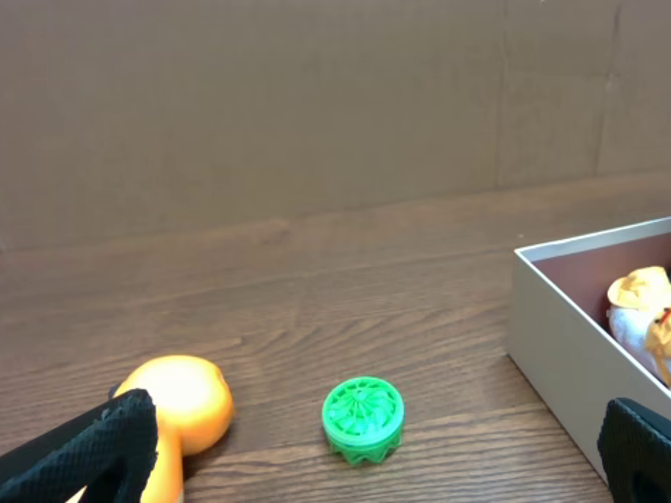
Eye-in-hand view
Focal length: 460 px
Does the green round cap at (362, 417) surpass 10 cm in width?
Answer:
No
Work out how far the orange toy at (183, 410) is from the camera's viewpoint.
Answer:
26.2 cm
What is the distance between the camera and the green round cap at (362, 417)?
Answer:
27.6 cm
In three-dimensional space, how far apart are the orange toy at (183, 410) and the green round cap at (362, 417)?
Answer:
10.4 cm
